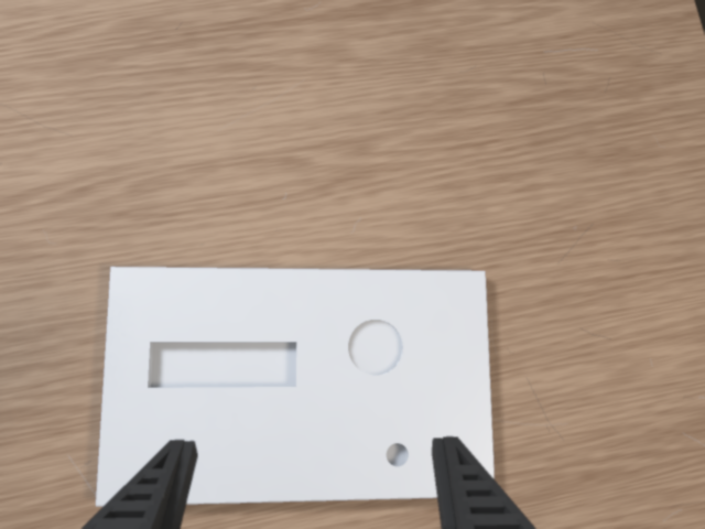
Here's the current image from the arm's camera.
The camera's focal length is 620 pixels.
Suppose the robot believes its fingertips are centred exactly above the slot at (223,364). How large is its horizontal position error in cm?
4.2
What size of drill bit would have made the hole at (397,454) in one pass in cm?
1.1
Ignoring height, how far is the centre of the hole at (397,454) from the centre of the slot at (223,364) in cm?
9.2
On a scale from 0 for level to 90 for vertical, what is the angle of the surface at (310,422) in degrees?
0
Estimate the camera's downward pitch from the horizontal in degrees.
78
